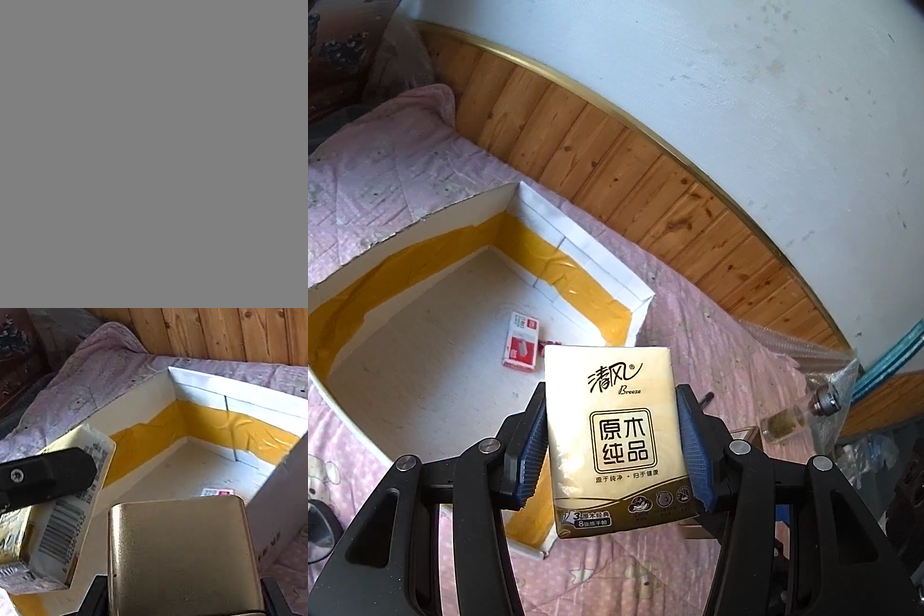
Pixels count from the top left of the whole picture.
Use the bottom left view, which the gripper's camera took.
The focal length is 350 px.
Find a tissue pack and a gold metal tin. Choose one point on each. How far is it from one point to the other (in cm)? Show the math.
Tissue pack: at (48, 529), depth ≈ 12.9 cm
Gold metal tin: at (181, 569), depth ≈ 10.0 cm
Offset across the image ≈ 5.3 cm
Depth offset = 12.9 - 10.0 = 2.9 cm
Total distance = √(offset across the image² + depth offset²) = √(5.3² + 2.9²) = 6.0 cm
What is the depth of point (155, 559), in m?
0.102
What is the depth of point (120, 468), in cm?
43.4
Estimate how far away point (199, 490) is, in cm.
42.7
